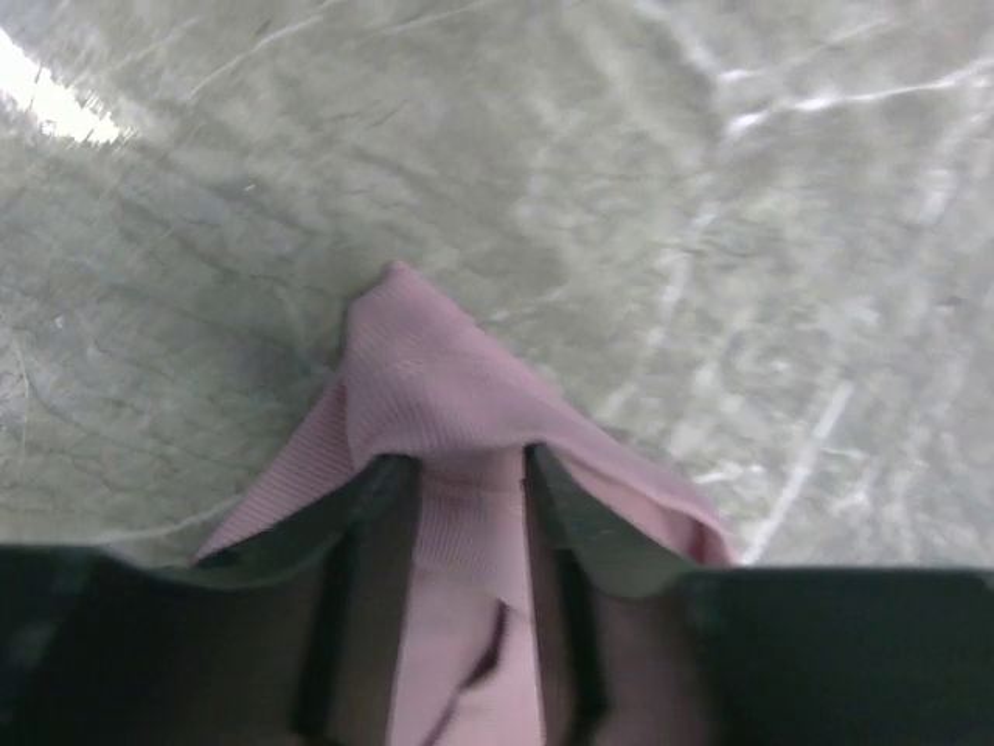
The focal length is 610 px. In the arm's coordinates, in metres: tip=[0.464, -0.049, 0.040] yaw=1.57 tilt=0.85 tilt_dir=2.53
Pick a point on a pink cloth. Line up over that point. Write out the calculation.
Pink cloth: at (426, 389)
Going straight down, the gripper lands at: (464, 445)
Error right in the image ≈ -0.008 m
Error up in the image ≈ 0.015 m
Image right, in the arm's axes = (cos(yaw), sin(yaw)) = (cos(1.57), sin(1.57)) = (0.001, 1.000)
Image up, in the arm's axes = (-sin(yaw), cos(yaw)) = (-1.000, 0.001)
Move = error right × image right + error up × image up = -0.008 × (0.001, 1.000) + 0.015 × (-1.000, 0.001) = (-0.015, -0.008) m
Goal = tip + move = (0.464, -0.049) + (-0.015, -0.008) = (0.449, -0.057) m
Length of the move = √((-0.015)² + (-0.008)²) = 0.017 m
Lined up already (within 0.02 m)? 0.017 < 0.02, so yes
